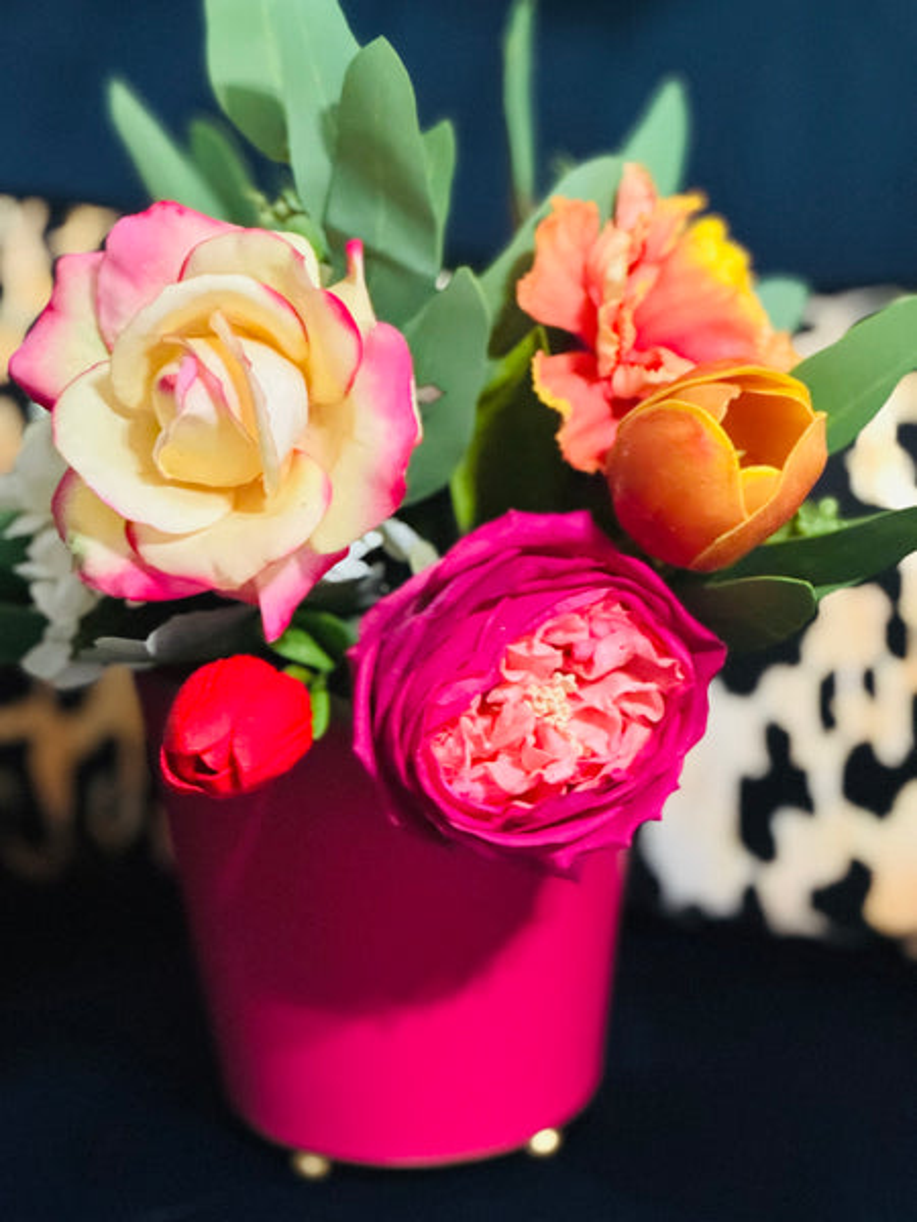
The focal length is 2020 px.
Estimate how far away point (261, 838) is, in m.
0.61
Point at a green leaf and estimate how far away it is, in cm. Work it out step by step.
Location: (386, 184)
Endpoints: (369, 43), (402, 320)
Span in the image = √((402 − 369)² + (320 − 43)²) = 279 px
Real span ≈ 7.8 cm
Distance from the camera = focal length × real span / span in the image = 2020 × 7.8 / 279 = 56.5 cm
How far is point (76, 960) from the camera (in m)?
0.81
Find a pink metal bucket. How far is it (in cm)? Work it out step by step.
Location: (392, 972)
Endpoints: (172, 834), (596, 1086)
Span in the image = √((596 − 172)² + (1086 − 834)²) = 493 px
Real span ≈ 15.2 cm
Distance from the camera = focal length × real span / span in the image = 2020 × 15.2 / 493 = 62.3 cm
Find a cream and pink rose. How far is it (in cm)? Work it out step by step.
Location: (219, 410)
Endpoints: (117, 227), (312, 585)
Span in the image = √((312 − 117)² + (585 − 227)²) = 408 px
Real span ≈ 10.4 cm
Distance from the camera = focal length × real span / span in the image = 2020 × 10.4 / 408 = 51.5 cm
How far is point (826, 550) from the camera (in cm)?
57.2
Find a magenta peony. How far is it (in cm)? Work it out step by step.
Location: (530, 691)
Endpoints: (355, 724), (722, 654)
Span in the image = √((722 − 355)² + (724 − 654)²) = 374 px
Real span ≈ 9.9 cm
Distance from the camera = focal length × real span / span in the image = 2020 × 9.9 / 374 = 53.5 cm
